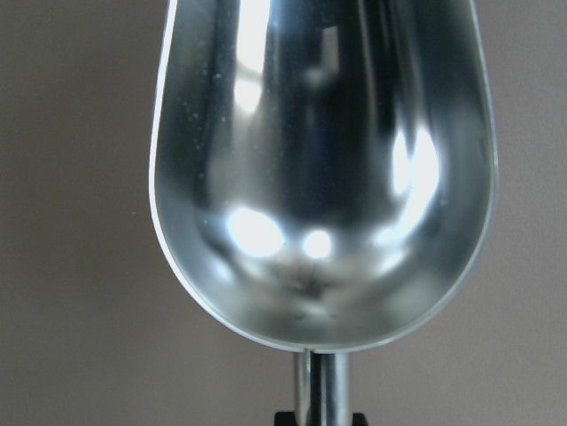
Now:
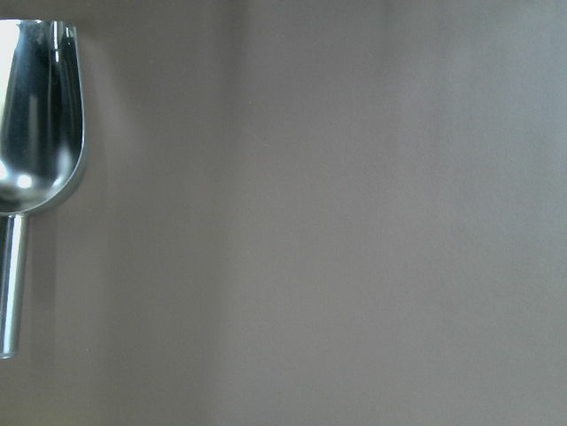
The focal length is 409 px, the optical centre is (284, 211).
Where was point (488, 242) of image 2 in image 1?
out of view
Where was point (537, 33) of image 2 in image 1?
out of view
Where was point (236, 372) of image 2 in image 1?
out of view
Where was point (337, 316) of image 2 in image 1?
out of view
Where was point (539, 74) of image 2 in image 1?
out of view
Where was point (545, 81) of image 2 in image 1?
out of view
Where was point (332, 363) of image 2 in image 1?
out of view
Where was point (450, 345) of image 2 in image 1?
out of view
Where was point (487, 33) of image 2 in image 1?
out of view
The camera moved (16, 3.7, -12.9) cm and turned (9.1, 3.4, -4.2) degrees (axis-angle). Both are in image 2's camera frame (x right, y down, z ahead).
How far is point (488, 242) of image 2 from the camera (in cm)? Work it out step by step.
Same point in image 1: out of view, so can't triangulate
Depth ~ 31.4 cm
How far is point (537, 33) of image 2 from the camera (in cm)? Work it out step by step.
Same point in image 1: out of view, so can't triangulate
Depth ~ 30.5 cm
